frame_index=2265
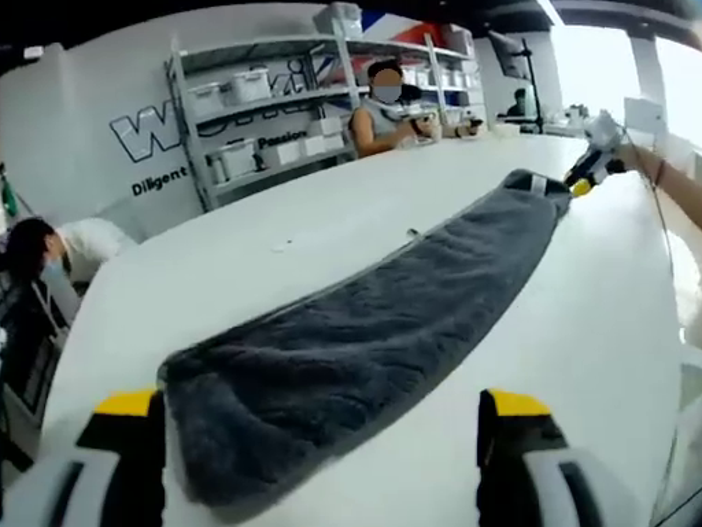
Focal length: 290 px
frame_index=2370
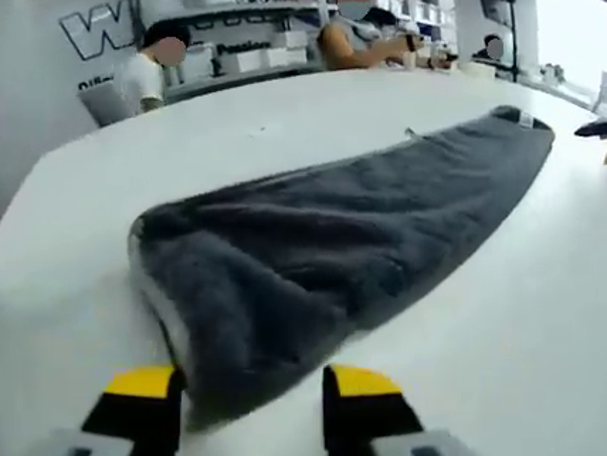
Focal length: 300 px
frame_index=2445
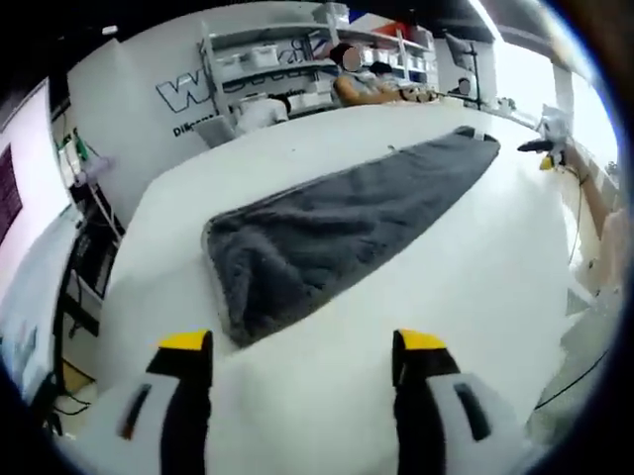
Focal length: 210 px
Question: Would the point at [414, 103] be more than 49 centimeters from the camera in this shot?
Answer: yes

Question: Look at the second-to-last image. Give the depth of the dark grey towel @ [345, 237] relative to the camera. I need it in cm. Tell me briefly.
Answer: Depth: 17.1 centimeters.

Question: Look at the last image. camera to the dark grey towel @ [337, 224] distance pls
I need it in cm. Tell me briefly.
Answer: That's 19.5 centimeters.

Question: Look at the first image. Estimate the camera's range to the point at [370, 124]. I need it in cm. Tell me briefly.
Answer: It's about 155.0 centimeters away.

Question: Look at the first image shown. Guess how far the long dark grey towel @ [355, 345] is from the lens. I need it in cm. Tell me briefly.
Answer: Somewhere near 22.6 centimeters.

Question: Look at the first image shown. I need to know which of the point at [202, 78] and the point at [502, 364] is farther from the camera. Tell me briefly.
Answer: My answer is the point at [202, 78].

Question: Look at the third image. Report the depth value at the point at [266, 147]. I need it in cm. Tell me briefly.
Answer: The depth is 57.9 centimeters.

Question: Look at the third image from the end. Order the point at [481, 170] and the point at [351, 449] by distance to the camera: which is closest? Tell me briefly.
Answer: The point at [351, 449] is in front.

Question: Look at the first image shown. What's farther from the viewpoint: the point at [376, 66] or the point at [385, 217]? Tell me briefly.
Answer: My answer is the point at [376, 66].

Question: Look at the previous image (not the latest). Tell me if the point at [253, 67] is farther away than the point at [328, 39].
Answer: yes

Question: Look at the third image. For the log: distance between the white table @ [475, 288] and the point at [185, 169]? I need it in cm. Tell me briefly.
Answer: Somewhere around 87.7 centimeters.

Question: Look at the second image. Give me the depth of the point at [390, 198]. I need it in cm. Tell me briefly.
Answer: Maybe 23.3 centimeters.

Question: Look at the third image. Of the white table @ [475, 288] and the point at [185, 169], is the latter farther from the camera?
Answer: yes

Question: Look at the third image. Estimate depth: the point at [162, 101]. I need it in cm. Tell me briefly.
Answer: Roughly 155.3 centimeters from the viewpoint.

